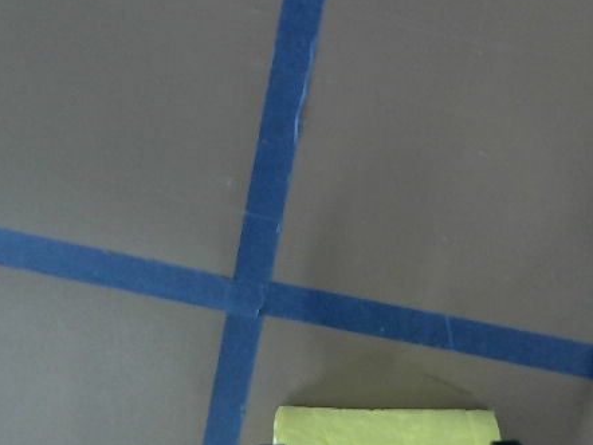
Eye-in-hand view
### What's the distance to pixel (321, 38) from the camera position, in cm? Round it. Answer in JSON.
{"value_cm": 16}

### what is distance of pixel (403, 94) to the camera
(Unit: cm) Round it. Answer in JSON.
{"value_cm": 16}

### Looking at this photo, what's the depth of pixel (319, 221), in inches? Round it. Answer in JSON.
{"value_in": 6}

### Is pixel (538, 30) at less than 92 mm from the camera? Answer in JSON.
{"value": false}

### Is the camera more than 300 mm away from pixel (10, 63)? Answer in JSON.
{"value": false}

